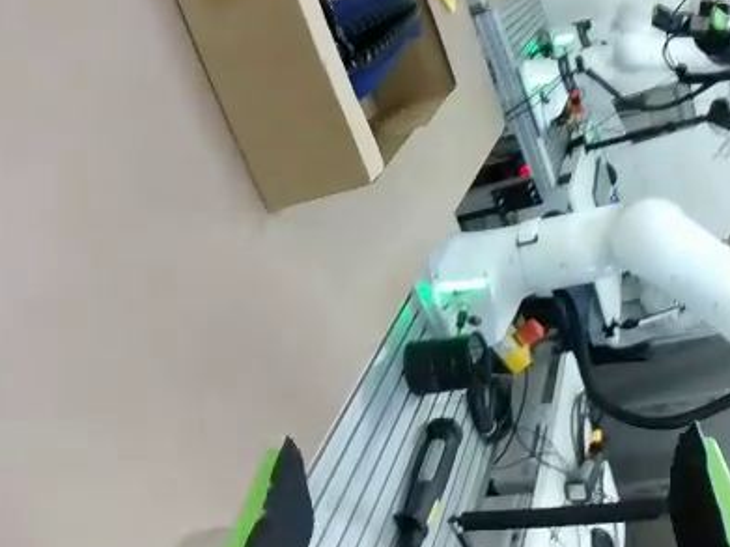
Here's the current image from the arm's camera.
Prompt: For this image, is the surface at (587, 148) less than 1000 millimeters away from the camera?
Response: nope

Prompt: For this image, is the surface at (32, 348) less than 400 millimeters away from the camera?
Response: yep

Prompt: For this image, is the surface at (689, 523) less than 85 millimeters away from the camera?
Response: nope

Prompt: For this image, is the surface at (527, 234) less than 2000 millimeters away from the camera?
Response: yep

Prompt: For this image, is the surface at (458, 407) less than 600 millimeters away from the camera?
Response: nope

Prompt: For this image, is the surface at (712, 495) less than 210 millimeters away from the camera?
Response: yep

Prompt: What's the depth to the surface at (534, 323)? Report lengths in mm. No need to be exact.
Response: 1141 millimeters

Prompt: Compute the norm of the vector from the surface at (712, 495) to the surface at (32, 348). Report lengths in mm. No need to be exact.
Response: 288 millimeters

